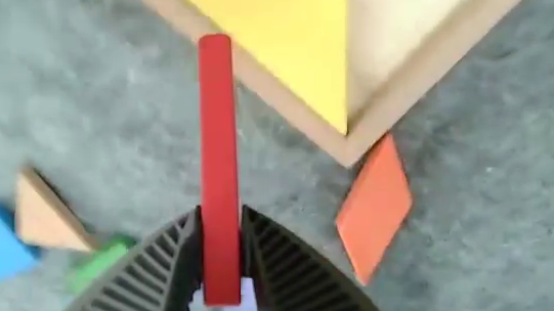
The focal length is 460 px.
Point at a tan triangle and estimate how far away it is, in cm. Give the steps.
Pixel: (47, 215)
Opposite edges: (25, 242), (64, 204)
Apparent span = sqrt((64 - 25)^2 + (242 - 204)^2) = 54 px
Real span: about 2.5 cm
Distance = focal length * real span / apparent span = 460 * 2.5 / 54 = 21.3 cm
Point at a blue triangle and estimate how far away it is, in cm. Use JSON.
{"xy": [1, 246], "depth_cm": 21.2}
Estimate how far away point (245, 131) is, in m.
0.197
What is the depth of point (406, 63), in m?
0.184
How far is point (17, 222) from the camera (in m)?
0.212
